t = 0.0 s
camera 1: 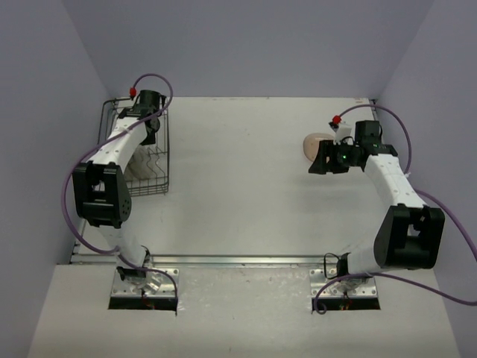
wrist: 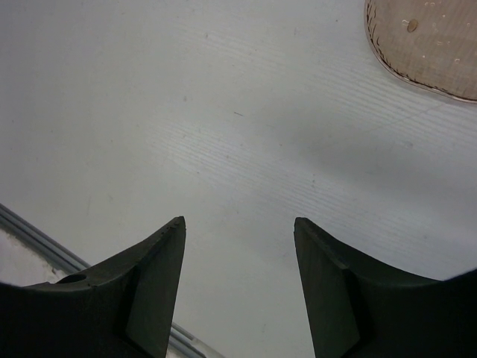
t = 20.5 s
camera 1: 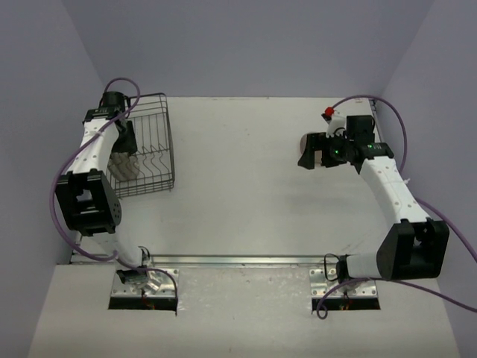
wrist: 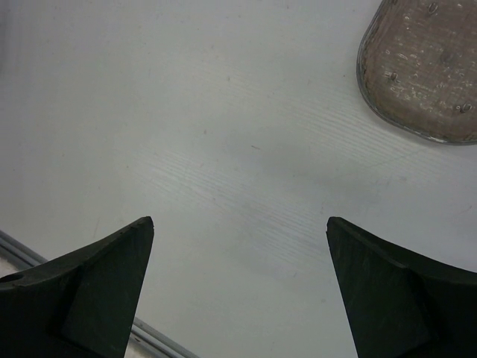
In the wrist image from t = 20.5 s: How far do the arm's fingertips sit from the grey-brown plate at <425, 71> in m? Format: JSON {"answer_m": 0.227}
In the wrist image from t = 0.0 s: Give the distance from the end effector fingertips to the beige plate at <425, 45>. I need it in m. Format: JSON {"answer_m": 0.187}
